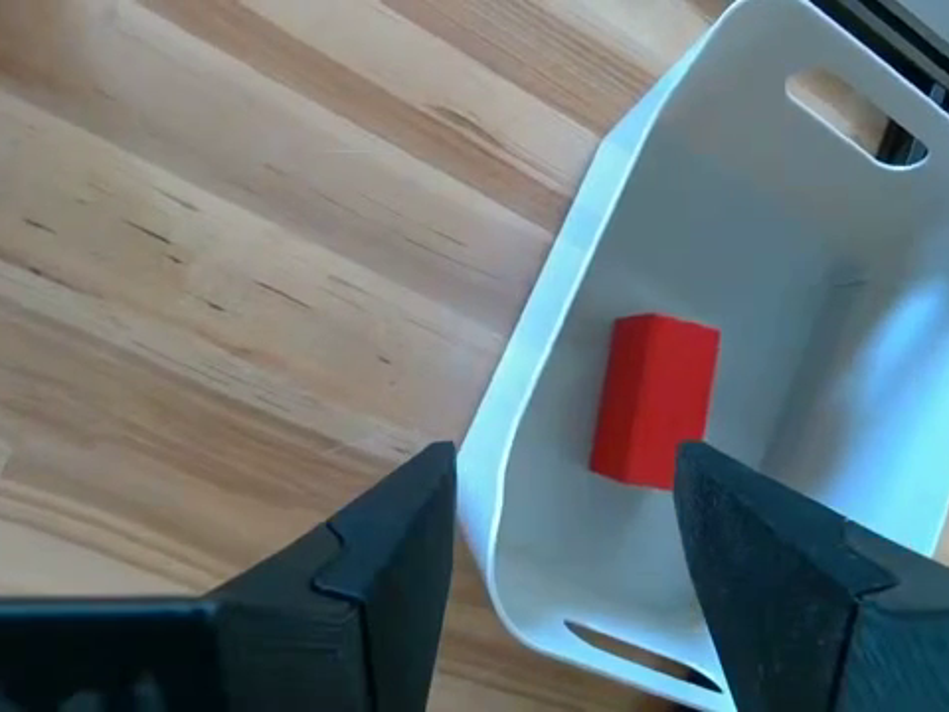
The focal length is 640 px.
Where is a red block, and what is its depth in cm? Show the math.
Location: (665, 349)
Edge pixels: (640, 486), (670, 318)
Span in the image = √((670 - 640)² + (486 - 318)²) = 171 px
True span ≈ 6.0 cm
Distance from the camera = focal length × true span / span in the image = 640 × 6.0 / 171 = 22.5 cm
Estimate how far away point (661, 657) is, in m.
0.211
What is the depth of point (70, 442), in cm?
19.8
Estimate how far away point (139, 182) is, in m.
0.204
